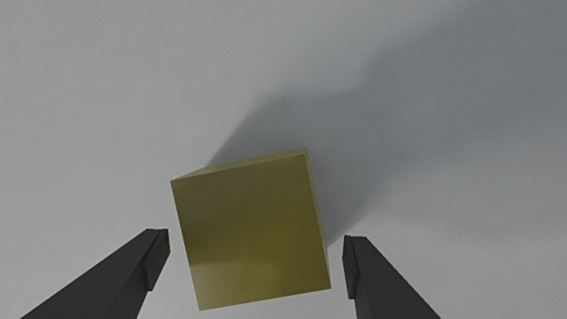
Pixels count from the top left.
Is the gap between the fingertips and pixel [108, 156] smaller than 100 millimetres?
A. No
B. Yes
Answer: B. Yes
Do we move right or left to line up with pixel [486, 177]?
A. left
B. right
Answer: B. right
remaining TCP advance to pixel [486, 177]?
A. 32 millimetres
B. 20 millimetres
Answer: A. 32 millimetres
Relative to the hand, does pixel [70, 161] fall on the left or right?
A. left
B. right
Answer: A. left
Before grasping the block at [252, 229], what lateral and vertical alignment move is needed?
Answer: left 0 millimetres, then up 7 millimetres
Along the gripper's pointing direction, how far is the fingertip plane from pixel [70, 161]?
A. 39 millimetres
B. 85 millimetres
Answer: A. 39 millimetres
